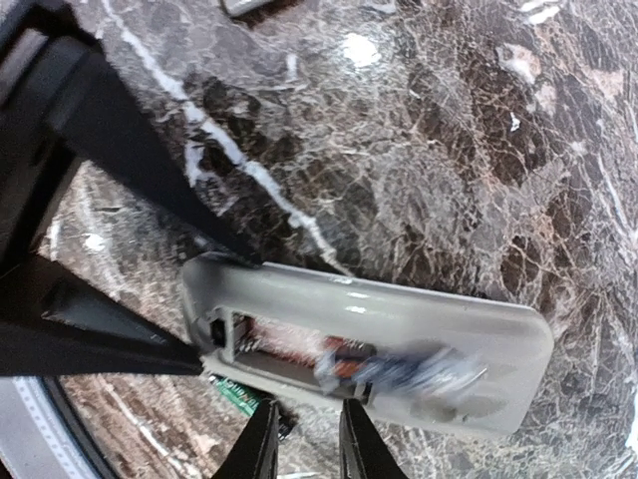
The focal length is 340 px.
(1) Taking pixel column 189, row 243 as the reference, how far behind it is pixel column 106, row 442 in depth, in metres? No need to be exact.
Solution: About 0.06 metres further away.
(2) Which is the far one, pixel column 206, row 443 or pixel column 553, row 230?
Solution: The more distant is pixel column 206, row 443.
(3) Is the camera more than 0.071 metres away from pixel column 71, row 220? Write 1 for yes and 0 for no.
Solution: 1
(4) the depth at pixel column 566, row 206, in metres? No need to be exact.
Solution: Roughly 0.09 metres from the viewpoint.
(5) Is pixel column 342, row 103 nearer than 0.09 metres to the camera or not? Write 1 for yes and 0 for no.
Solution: 0
